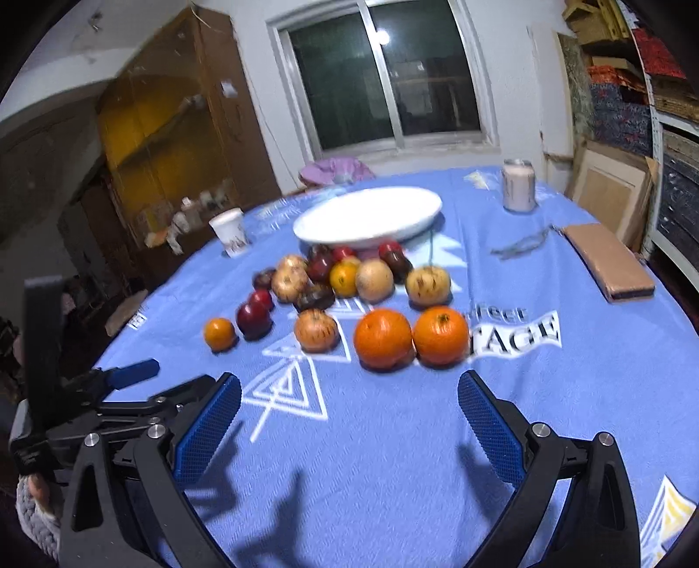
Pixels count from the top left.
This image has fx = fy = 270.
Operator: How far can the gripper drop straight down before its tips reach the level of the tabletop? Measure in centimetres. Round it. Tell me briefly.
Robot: The tips are 7 cm up.
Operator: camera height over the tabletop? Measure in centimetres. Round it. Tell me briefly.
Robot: The camera is at 17 cm.
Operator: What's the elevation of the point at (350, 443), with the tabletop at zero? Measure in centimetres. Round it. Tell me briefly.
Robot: It's 0 cm up.
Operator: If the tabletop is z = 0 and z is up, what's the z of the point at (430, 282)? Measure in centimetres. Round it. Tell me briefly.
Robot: It's 3 cm up.
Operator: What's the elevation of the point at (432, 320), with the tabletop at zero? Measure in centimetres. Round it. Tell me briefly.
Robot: Its height is 3 cm.
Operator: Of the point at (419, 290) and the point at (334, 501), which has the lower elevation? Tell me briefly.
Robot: The point at (334, 501) is lower.
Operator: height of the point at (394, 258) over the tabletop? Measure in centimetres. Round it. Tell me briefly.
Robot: It's 3 cm up.
